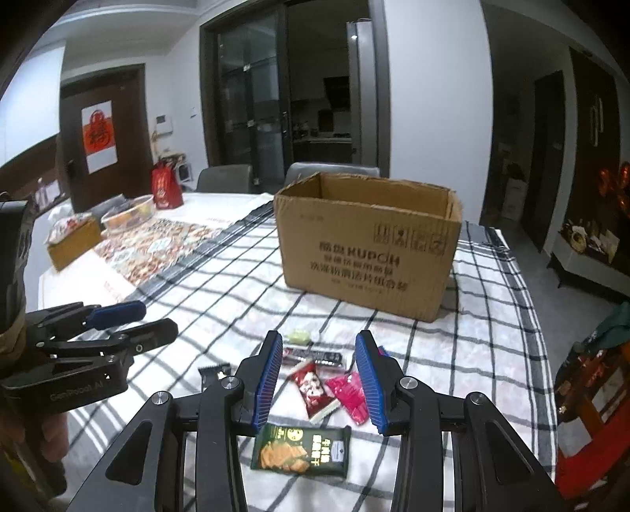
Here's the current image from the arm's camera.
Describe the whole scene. A gripper with blue-padded fingers reaches over a table covered with a black-and-white checked cloth, where several small snack packets lie near an open cardboard box. Another gripper is visible on the left, near a plastic container and a patterned cloth. Behind the table are grey chairs, white walls, a dark door and a glass sliding door.
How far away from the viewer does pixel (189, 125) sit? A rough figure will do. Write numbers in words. One hundred seventy-one centimetres.
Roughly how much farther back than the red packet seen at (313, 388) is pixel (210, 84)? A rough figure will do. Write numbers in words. One hundred twenty-five centimetres.
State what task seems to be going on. Picking up snack packets, perhaps to box them
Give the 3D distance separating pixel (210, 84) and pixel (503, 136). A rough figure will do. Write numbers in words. Three hundred sixty-three centimetres.
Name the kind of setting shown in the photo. A dining area in a home
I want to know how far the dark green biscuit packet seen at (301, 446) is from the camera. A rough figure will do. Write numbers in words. Seventeen centimetres.
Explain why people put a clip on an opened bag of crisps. It keeps air and moisture out so the crisps stay crunchy for longer.
